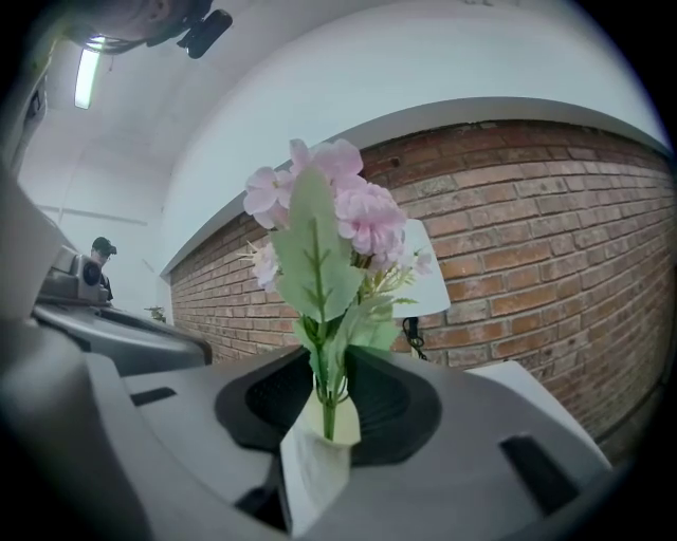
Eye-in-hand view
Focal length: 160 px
Which lies at the greater depth: the stems located at (328, 397) or point (373, 172)?

Point (373, 172), I'd say.

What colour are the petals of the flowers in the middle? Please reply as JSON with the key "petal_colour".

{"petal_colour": "pink"}

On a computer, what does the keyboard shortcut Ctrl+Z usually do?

Undoes the last action

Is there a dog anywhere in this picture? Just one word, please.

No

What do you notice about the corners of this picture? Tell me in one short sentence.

The corners are dark, as in a fisheye view.

0.2 m: is point (323, 259) farther than that from the camera? (Y/N)

N

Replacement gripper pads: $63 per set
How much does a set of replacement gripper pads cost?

$63 per set

